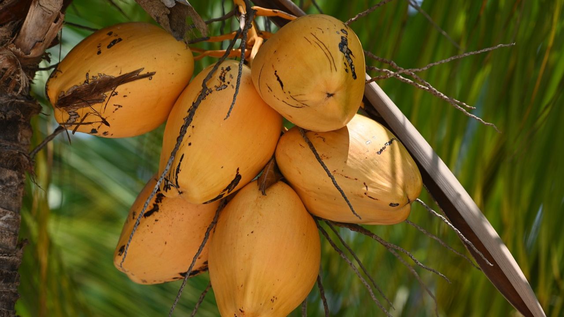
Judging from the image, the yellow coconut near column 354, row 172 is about 0.21 meters long.
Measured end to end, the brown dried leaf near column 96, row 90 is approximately 0.15 meters.
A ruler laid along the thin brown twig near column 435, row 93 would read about 0.21 meters.
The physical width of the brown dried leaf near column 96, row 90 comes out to 0.04 meters.
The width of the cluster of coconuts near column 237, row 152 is 0.54 meters.
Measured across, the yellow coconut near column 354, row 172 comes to 0.15 meters.
